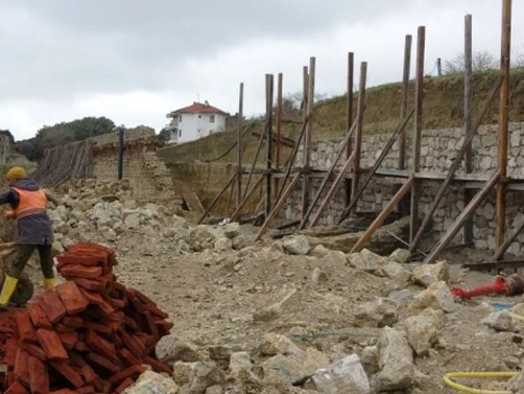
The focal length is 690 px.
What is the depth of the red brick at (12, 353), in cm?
459.0
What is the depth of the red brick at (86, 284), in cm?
492.2
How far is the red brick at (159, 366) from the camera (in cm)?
504.7
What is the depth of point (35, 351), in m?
4.369
